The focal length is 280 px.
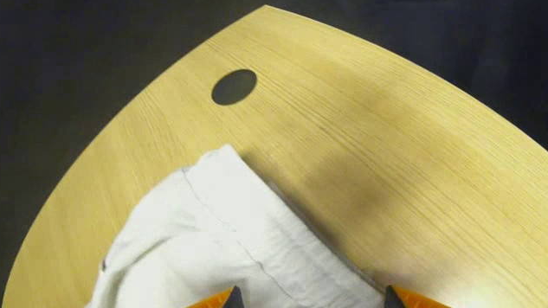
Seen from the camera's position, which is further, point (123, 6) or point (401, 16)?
point (401, 16)

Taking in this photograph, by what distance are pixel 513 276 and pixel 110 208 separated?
1.283ft

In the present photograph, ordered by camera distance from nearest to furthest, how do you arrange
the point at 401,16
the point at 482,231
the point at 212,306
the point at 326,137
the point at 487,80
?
the point at 212,306 < the point at 482,231 < the point at 326,137 < the point at 487,80 < the point at 401,16

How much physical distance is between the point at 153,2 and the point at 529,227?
46.9cm

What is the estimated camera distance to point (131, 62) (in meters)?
0.340

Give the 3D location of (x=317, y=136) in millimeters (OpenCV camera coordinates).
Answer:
(36, -17, 228)

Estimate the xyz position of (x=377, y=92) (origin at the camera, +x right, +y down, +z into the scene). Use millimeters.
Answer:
(92, -65, 232)

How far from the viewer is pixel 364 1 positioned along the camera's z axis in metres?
0.447

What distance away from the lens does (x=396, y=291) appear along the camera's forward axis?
0.372 ft

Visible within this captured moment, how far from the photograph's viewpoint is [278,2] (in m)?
0.403

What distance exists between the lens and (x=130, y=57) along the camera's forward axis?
1.090 ft

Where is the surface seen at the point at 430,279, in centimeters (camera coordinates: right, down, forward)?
(9.9, 9.1, 13.9)

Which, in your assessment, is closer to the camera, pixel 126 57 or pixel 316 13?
pixel 126 57

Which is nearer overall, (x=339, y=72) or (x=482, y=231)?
(x=482, y=231)

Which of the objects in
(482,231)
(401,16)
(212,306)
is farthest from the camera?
(401,16)

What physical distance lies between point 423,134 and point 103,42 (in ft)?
1.265

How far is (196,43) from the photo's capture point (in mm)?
388

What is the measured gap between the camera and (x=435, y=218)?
0.160m

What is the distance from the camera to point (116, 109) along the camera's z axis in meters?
0.384

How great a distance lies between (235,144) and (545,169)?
27.3 cm

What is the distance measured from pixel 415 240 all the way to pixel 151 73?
41.3 centimetres

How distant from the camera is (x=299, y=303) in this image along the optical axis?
0.145 m

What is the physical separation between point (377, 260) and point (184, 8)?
1.314 feet
